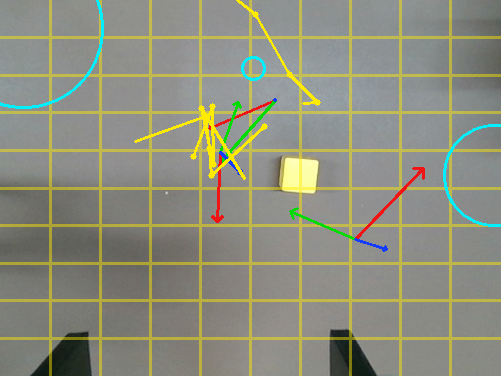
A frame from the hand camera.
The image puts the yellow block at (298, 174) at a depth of 60.4 cm.
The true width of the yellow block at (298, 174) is 5.6 cm.
